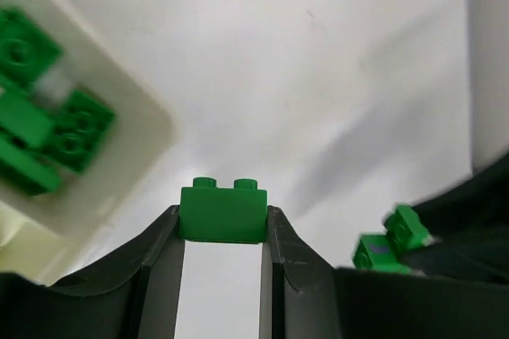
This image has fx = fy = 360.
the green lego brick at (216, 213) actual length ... 3 centimeters
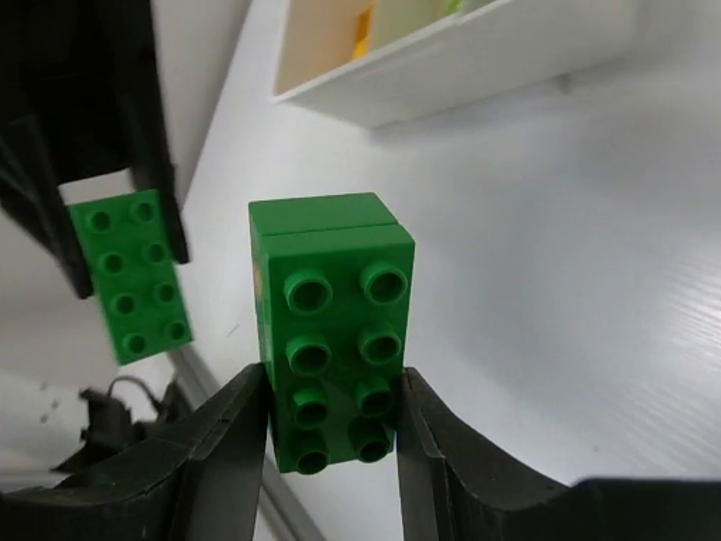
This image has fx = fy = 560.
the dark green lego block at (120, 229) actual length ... 6 centimeters
